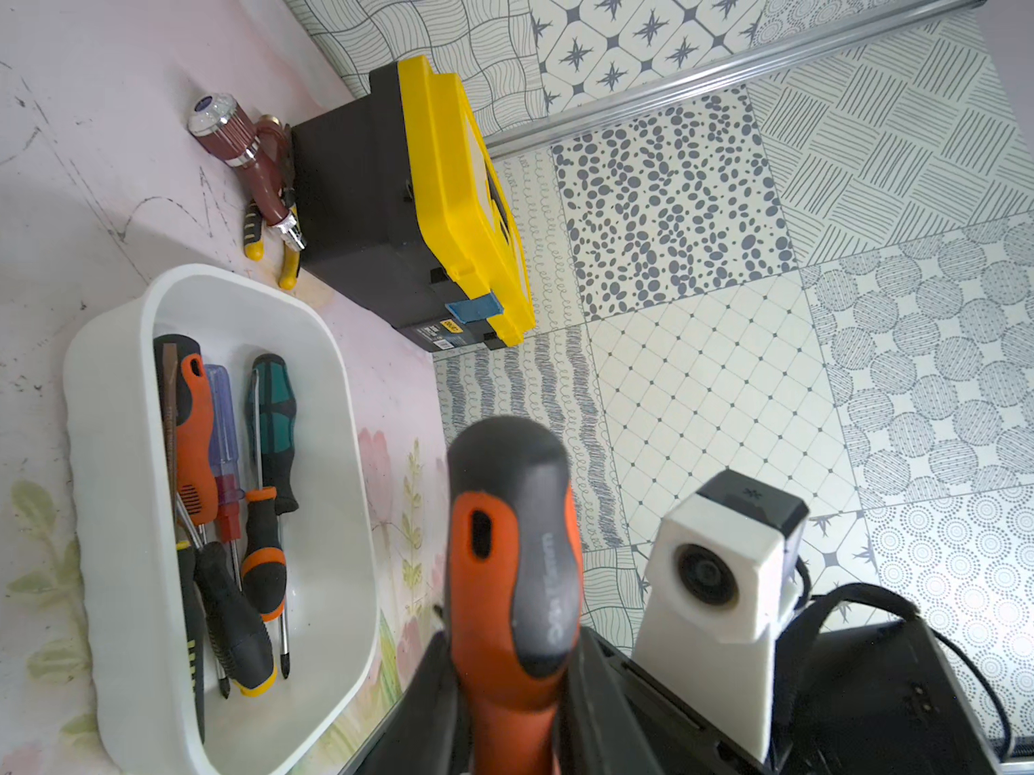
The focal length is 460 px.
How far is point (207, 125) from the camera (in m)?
0.33
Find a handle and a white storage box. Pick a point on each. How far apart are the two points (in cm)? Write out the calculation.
Handle: at (239, 637), depth ~ 25.9 cm
White storage box: at (243, 320), depth ~ 30.8 cm
Gap across the image ~ 17.8 cm
Depth gap = 30.8 - 25.9 = 4.9 cm
Total distance = sqrt(gap across the image**2 + depth gap**2) = sqrt(17.8**2 + 4.9**2) = 18.5 cm
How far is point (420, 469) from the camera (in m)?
0.64
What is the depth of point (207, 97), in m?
0.33
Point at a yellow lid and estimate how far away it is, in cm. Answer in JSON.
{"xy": [465, 215], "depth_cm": 40.0}
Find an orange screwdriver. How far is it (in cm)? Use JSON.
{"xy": [514, 591], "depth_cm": 6.9}
